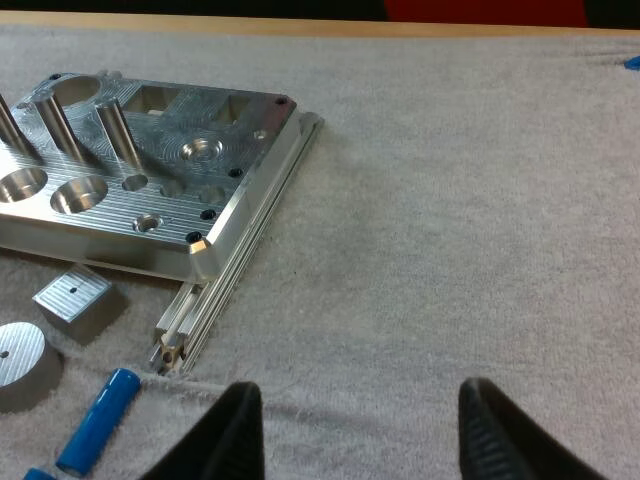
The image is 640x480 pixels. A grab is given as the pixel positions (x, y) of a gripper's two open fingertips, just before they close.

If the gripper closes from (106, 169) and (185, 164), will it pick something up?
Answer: No

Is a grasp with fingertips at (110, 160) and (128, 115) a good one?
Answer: Yes

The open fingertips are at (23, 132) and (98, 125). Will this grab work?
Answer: Yes

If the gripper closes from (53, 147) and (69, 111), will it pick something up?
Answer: Yes

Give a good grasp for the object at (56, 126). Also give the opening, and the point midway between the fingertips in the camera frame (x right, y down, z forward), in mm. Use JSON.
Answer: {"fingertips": [[34, 138], [84, 121]], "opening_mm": 38, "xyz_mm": [-208, -93, 475]}

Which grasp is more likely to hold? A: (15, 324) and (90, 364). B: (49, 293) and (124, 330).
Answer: B

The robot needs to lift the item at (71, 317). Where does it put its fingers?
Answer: [[28, 304], [142, 321]]

